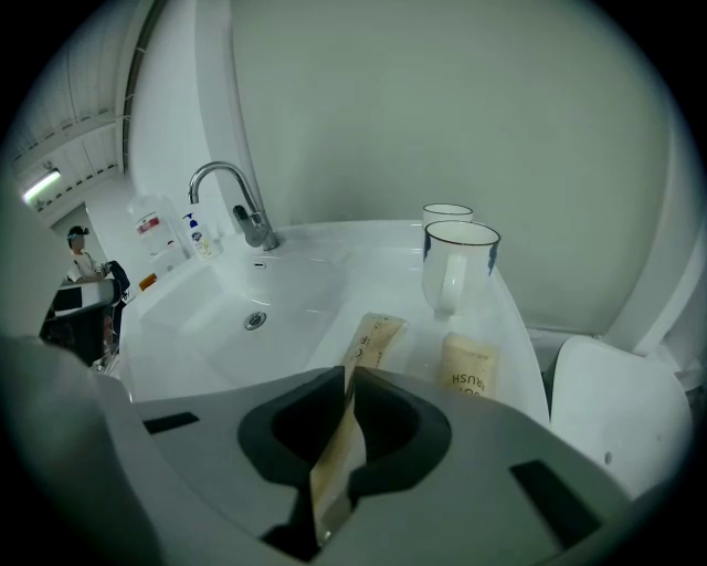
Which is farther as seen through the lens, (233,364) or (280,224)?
(280,224)

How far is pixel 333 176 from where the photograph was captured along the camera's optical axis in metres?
0.456

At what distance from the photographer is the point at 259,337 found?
374 mm

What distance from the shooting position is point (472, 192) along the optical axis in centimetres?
33.6

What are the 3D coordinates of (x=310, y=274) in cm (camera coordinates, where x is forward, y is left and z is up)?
(36.5, 8.9, 2.4)

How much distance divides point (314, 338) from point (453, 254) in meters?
0.299

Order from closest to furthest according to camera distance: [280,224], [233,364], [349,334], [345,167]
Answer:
[349,334] < [233,364] < [345,167] < [280,224]

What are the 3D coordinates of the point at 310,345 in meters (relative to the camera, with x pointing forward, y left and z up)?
(0.328, 0.082, -0.124)

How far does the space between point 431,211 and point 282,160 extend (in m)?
0.543

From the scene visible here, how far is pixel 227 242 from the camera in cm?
58.1

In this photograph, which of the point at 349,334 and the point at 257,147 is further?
the point at 257,147

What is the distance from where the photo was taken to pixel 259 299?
472mm

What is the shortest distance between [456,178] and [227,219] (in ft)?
2.557

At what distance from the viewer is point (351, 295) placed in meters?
0.257

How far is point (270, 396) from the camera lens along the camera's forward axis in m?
0.065

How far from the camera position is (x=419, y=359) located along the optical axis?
0.152 m

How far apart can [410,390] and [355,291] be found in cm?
19.8

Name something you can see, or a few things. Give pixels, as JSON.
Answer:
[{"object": "long tan toothbrush packet", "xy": [373, 335]}]
